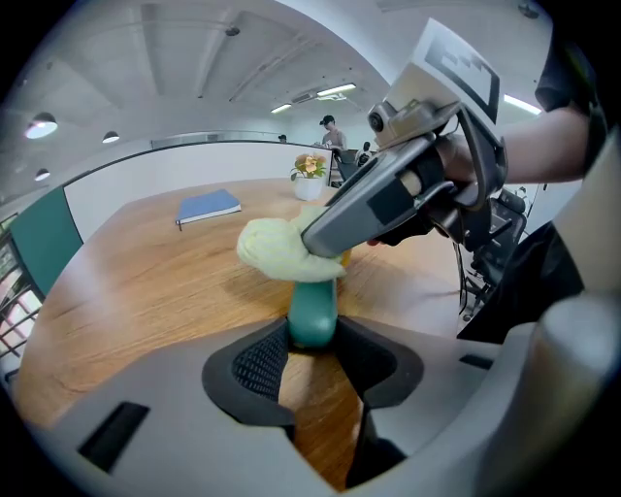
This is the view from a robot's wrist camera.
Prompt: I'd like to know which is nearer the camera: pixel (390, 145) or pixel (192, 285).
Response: Should be pixel (390, 145).

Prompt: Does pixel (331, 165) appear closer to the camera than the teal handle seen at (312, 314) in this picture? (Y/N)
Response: N

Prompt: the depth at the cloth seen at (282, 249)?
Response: Looks like 104 millimetres.

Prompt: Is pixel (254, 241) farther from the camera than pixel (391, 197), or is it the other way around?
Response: Pixel (254, 241) sits farther back.

